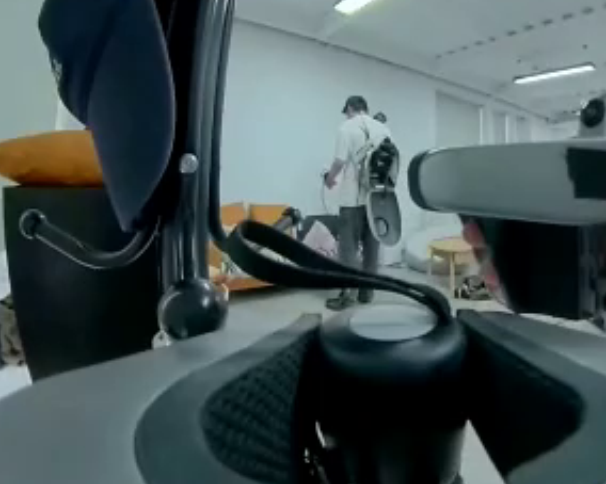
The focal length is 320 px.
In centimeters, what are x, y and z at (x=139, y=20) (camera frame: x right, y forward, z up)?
(-9.7, 14.8, 11.3)

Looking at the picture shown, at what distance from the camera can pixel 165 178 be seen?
0.196 m

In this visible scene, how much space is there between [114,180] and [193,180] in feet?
0.150

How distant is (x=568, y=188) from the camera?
0.085m

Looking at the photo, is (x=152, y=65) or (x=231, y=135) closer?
(x=152, y=65)

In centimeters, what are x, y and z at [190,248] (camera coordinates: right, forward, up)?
(-6.7, 20.1, -0.5)

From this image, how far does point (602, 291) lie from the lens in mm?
115

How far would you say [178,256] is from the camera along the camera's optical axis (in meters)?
0.199

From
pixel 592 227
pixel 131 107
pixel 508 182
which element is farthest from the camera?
pixel 131 107

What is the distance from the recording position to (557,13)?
1960mm

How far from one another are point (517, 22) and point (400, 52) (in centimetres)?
147.7

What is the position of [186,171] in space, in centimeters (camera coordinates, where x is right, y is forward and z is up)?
(-7.1, 19.5, 4.0)

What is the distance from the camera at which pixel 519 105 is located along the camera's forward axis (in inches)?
164.22

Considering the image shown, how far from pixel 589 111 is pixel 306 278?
0.568 ft

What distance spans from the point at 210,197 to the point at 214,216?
0.053 feet

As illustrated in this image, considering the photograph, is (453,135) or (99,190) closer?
(99,190)

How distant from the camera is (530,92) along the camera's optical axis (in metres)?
3.776

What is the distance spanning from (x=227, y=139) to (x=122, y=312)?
2.505 m

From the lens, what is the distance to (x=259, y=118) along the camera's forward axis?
3.059 m

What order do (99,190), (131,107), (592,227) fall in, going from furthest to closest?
(99,190), (131,107), (592,227)

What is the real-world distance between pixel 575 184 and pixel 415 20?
358.8 centimetres

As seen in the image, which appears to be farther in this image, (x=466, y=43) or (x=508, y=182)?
(x=466, y=43)

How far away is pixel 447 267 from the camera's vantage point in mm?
3067
